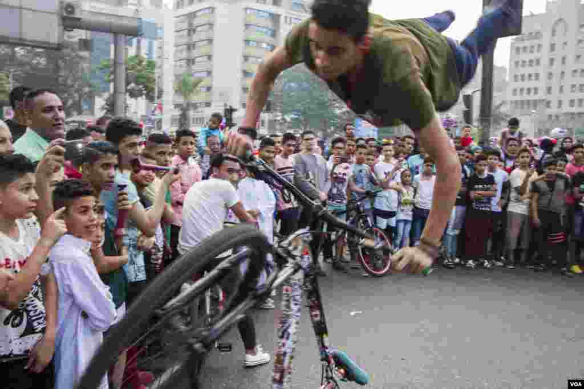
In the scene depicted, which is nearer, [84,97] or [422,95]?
[422,95]

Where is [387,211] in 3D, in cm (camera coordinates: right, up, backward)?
(148, -27, -798)

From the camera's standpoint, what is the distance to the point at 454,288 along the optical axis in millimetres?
6566

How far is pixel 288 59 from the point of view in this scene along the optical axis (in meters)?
2.45

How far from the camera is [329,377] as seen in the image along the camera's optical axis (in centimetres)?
259

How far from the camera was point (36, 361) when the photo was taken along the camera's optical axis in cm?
240

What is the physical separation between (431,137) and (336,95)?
27.3 inches

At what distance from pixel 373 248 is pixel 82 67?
148 ft

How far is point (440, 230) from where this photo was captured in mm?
2037

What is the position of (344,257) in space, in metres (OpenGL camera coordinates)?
(0.82, -0.99, -8.10)

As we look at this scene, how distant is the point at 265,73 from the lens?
2.51 meters

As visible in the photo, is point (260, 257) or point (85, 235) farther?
point (85, 235)

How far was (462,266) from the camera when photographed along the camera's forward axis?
8.06m

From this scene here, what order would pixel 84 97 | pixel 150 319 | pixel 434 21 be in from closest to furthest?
pixel 150 319, pixel 434 21, pixel 84 97

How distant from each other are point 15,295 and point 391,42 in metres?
1.95

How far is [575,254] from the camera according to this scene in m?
8.28

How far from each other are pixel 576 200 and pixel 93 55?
212 feet

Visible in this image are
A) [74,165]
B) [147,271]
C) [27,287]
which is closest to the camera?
[27,287]

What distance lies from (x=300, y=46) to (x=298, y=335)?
2.98 meters

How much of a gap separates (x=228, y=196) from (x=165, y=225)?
33.2 inches

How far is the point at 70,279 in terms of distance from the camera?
8.35 feet

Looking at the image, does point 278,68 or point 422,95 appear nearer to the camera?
point 422,95

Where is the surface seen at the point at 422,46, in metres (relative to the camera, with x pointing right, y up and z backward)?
(0.57, 0.65, -2.25)
